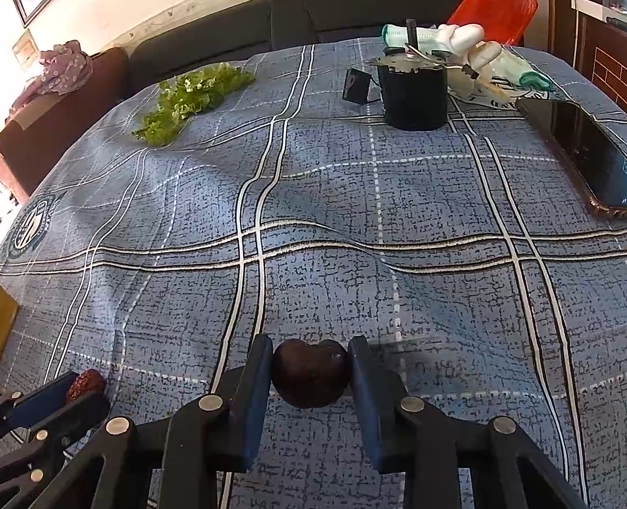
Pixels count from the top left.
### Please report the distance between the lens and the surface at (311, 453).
10.6 centimetres

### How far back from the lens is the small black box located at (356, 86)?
25.5 centimetres

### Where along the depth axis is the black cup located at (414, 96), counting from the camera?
20.6 centimetres

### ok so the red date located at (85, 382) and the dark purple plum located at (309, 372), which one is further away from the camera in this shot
the red date

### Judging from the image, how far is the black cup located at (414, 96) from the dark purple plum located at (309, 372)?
20.6 centimetres

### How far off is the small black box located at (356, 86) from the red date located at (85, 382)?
31.0 centimetres

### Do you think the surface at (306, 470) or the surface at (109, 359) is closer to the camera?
the surface at (306, 470)

